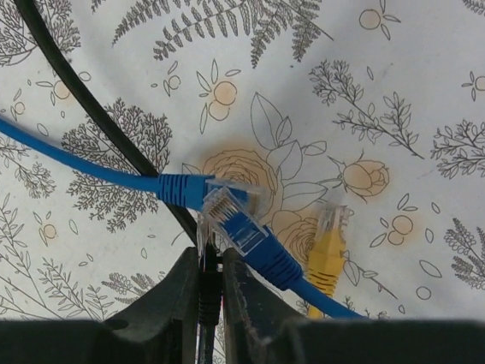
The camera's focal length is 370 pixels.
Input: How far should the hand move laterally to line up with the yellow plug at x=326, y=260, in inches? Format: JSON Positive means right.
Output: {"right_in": 1.9}
